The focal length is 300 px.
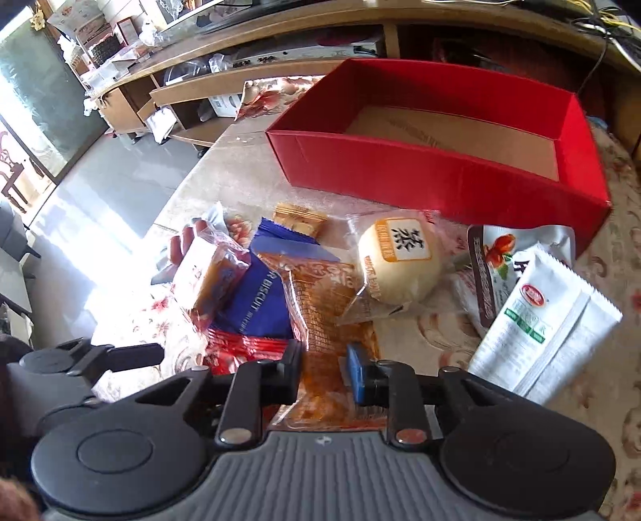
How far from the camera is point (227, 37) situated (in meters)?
0.38

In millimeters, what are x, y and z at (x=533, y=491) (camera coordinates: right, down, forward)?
(37, 37, 32)

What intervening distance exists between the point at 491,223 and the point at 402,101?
0.22 m

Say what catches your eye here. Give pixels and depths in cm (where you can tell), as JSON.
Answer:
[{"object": "red box", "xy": [437, 176], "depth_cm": 19.5}, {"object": "blue biscuit packet", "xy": [264, 296], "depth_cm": 22.0}, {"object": "orange snack packet", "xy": [321, 317]}]

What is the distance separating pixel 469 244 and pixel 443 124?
0.18 meters

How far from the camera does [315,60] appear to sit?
367 mm

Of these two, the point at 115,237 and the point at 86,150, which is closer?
the point at 115,237

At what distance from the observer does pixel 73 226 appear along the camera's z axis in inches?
51.70

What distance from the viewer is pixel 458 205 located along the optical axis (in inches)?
8.20

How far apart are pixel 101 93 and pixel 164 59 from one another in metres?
0.75

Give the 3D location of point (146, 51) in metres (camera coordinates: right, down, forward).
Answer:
(-0.659, -0.848, 0.720)

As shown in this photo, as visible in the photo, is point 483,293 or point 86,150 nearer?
point 483,293

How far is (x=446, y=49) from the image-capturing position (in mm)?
329

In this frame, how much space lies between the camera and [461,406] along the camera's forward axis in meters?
0.07

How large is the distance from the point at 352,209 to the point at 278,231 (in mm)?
71

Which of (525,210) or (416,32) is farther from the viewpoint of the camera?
(416,32)

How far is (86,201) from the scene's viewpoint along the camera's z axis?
1.37 m

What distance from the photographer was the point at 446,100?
11.38 inches
